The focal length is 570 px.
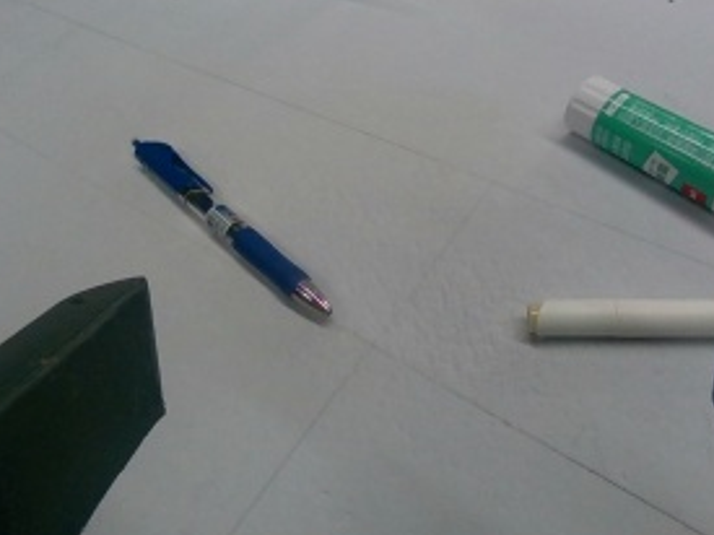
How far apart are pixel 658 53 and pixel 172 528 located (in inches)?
11.86

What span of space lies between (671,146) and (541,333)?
3.65 inches

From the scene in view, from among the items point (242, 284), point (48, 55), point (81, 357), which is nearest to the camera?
point (81, 357)

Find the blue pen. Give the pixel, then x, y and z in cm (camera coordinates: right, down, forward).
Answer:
[229, 227], at (-5.3, -1.7, 24.1)

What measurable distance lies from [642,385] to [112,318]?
0.169 metres

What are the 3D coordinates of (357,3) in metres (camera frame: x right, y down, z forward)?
(0.001, -0.161, 0.343)

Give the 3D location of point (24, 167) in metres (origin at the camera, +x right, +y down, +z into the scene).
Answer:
(-0.171, -0.052, 0.298)

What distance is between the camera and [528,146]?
0.831 feet

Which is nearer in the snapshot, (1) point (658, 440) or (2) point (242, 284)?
(1) point (658, 440)

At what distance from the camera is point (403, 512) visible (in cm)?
17.4

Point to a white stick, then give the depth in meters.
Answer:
(624, 318), 0.190 meters

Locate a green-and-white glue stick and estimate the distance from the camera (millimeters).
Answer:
(691, 154), 207 millimeters

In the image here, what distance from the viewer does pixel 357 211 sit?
9.71 inches

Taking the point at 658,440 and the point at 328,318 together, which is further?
the point at 328,318

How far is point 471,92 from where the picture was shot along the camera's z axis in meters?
0.280

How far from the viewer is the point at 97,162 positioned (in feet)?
0.959

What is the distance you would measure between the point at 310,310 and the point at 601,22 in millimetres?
226

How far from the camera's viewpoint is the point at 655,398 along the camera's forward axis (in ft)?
0.592

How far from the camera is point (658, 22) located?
291 millimetres

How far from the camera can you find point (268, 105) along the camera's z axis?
298 millimetres
